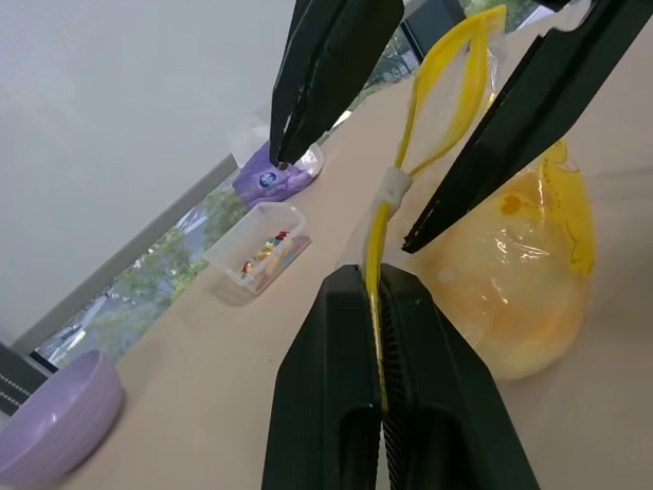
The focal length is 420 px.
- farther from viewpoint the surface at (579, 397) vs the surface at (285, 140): The surface at (579, 397).
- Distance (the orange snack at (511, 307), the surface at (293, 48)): 105 mm.
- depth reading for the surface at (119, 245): 681 mm.
